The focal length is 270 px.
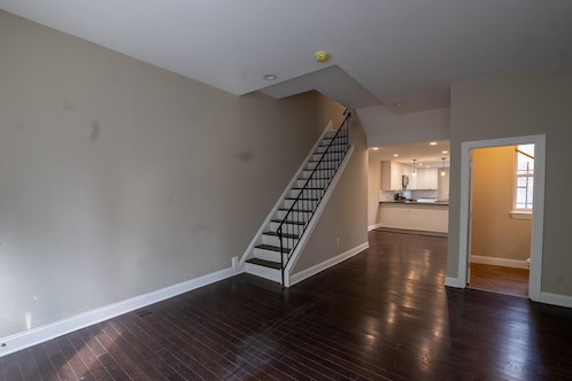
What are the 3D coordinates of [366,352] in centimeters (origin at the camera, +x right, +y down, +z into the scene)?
(72, 144, 227)

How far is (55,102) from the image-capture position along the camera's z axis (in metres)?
2.70

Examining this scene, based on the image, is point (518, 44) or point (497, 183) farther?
point (497, 183)

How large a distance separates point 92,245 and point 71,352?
1019mm

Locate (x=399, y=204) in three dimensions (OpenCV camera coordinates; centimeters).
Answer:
(374, 50, 864)

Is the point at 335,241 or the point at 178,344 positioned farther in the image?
the point at 335,241

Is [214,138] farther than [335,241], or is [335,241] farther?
[335,241]

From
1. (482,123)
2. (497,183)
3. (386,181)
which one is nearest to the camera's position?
(482,123)

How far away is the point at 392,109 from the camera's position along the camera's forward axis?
5113 mm

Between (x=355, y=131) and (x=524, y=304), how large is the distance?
394 cm

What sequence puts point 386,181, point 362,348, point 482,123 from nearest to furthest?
point 362,348
point 482,123
point 386,181

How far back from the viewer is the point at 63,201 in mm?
2731

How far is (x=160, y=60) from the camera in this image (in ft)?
10.8

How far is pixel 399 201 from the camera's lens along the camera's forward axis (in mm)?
9161

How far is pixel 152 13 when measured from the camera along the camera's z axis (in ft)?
7.93

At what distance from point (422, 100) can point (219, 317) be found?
4.45 meters

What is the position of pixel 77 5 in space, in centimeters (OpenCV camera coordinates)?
(-171, -152, 235)

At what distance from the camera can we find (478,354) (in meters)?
2.20

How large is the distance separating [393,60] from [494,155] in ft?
10.5

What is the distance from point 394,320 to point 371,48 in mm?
2937

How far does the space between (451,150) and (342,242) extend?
2.50 metres

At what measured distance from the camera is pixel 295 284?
399 centimetres

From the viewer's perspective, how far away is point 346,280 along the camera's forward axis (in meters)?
4.08
